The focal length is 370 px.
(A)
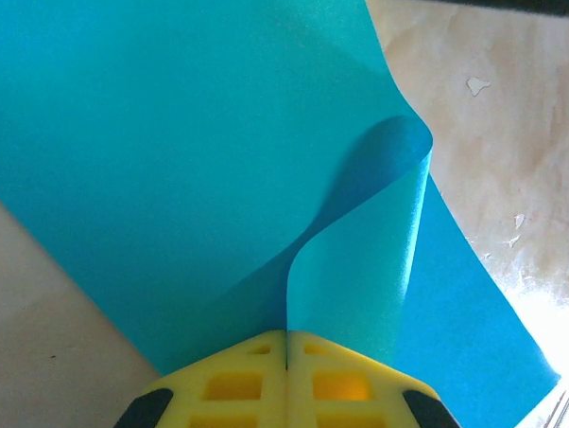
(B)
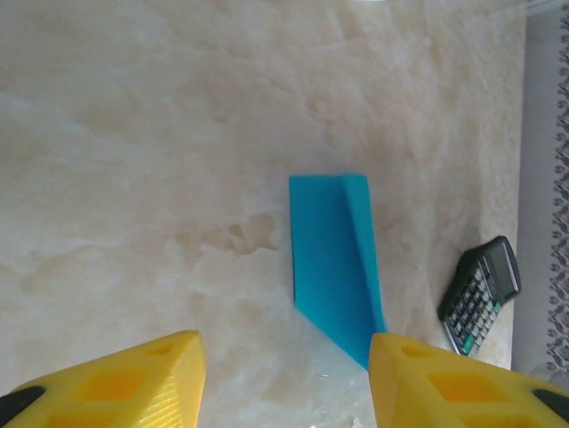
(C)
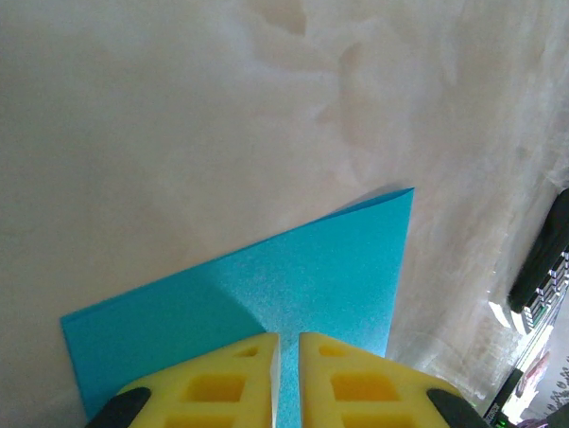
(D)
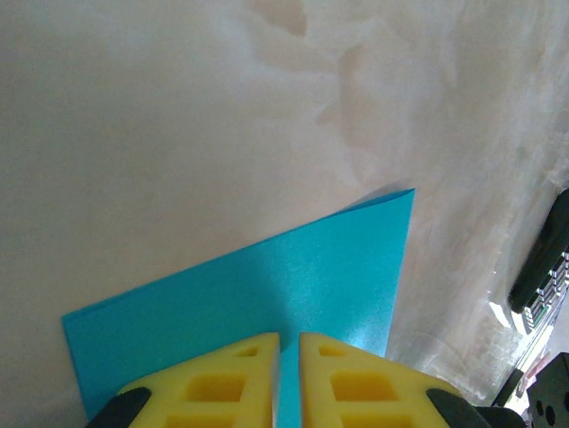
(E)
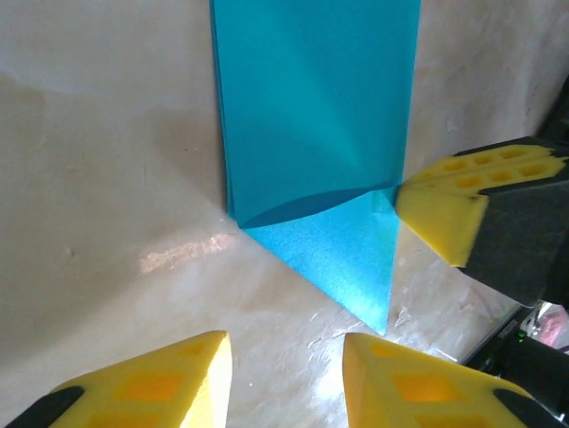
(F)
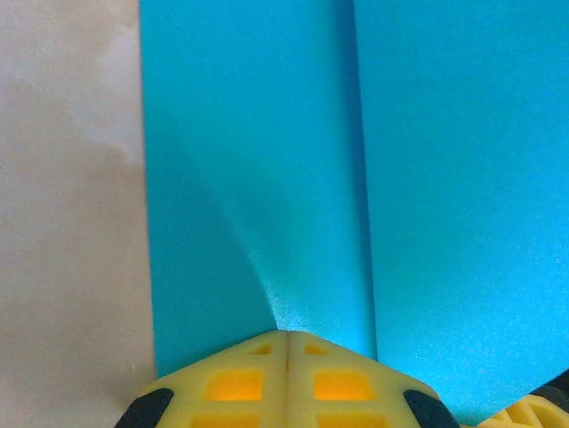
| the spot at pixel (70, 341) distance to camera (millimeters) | 63 |
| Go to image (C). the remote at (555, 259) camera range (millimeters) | 277 |
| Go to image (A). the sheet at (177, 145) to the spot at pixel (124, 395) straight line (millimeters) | 53 |
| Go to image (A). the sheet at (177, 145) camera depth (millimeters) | 76 |
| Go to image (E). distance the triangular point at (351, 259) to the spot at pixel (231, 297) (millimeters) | 65 |
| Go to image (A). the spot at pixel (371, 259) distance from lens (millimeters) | 107 |
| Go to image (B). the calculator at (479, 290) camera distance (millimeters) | 469 |
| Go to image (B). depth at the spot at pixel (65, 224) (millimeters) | 173 |
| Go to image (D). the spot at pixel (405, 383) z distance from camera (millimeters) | 66 |
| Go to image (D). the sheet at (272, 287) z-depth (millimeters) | 86 |
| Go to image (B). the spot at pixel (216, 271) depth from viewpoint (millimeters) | 230 |
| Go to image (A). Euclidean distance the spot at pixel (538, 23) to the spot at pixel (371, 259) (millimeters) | 141 |
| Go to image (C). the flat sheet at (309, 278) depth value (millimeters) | 94 |
